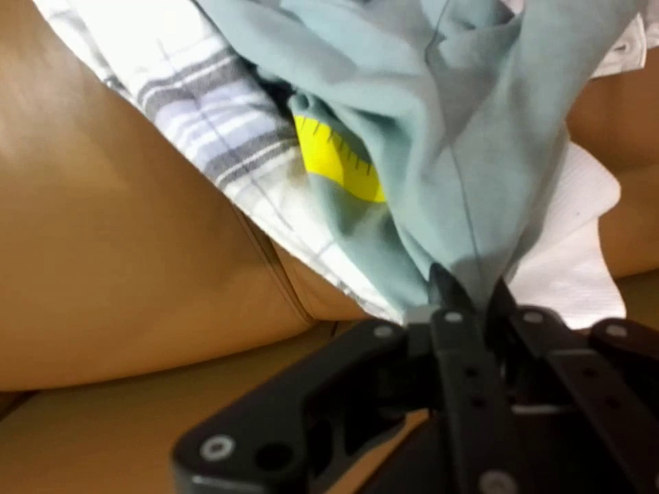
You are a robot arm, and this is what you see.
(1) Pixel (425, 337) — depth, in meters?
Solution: 0.125 m
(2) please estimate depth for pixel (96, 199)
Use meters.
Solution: 0.568 m
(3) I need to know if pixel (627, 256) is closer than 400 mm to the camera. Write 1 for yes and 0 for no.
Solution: 0
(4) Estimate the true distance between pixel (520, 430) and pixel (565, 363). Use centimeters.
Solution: 2.1 cm
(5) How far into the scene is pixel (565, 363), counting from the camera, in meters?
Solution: 0.097 m
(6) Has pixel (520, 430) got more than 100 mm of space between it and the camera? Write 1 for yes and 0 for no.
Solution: 0
